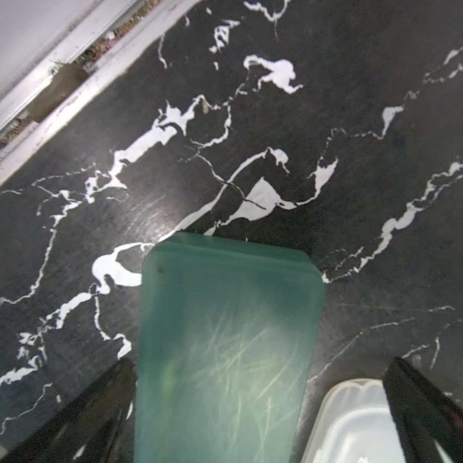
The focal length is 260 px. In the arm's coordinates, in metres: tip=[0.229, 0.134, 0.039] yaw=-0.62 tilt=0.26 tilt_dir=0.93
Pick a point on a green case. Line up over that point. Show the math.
Green case: pixel (233, 298)
Spot straight below the gripper: (262, 362)
Gap right in the image ≈ -0.010 m
Gap up in the image ≈ 0.025 m
Image right, in the arm's axes = (cos(yaw), sin(yaw)) = (cos(-0.62), sin(-0.62)) = (0.814, -0.581)
Image up, in the arm's axes = (-sin(yaw), cos(yaw)) = (0.581, 0.814)
Move = gap right × image right + gap up × image up = -0.010 × (0.814, -0.581) + 0.025 × (0.581, 0.814) = (0.006, 0.026) m
New position = tip + move = (0.229, 0.134) + (0.006, 0.026) = (0.235, 0.160) m
Distance to move = √(0.006² + 0.026²) = 0.027 m
Lined up before the move (within 0.02 m)? 0.027 ≥ 0.02, so no
